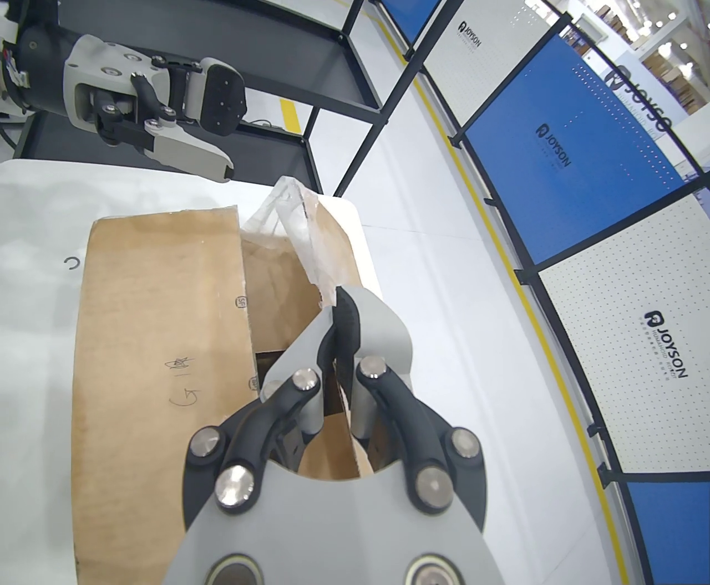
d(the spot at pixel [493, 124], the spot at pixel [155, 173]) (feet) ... 8
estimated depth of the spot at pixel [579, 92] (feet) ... 5
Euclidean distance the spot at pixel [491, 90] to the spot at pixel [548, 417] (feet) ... 8
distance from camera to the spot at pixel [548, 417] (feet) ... 5
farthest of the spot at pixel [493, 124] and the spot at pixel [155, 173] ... spot at pixel [493, 124]
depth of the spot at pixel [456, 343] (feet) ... 5
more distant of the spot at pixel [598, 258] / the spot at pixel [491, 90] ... spot at pixel [491, 90]
